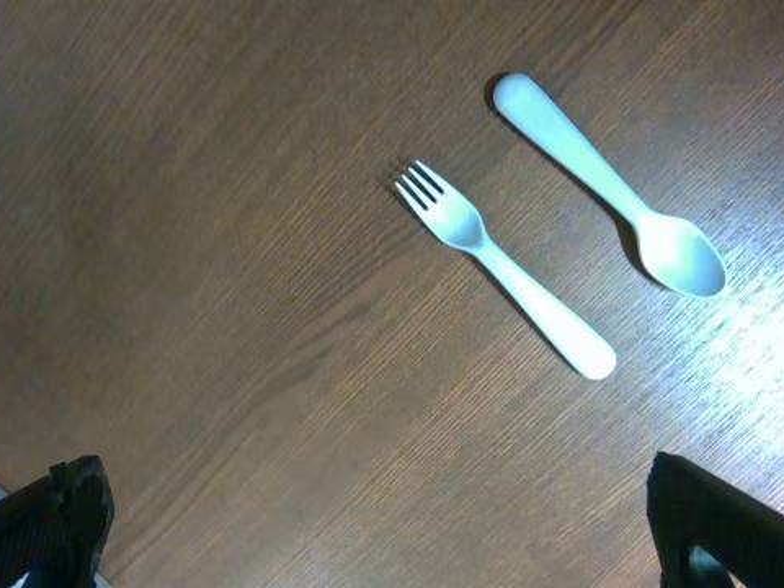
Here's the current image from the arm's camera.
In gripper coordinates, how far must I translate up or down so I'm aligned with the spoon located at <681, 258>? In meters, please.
Shift 0.030 m down.
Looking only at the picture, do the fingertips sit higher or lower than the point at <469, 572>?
In the picture, the fingertips appear higher than the point at <469, 572>.
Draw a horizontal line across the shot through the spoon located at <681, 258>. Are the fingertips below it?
Yes.
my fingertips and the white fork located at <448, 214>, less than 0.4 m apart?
Yes.
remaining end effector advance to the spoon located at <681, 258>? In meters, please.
That'd be 0.195 m.
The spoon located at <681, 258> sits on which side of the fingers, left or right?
Confirmed: right.
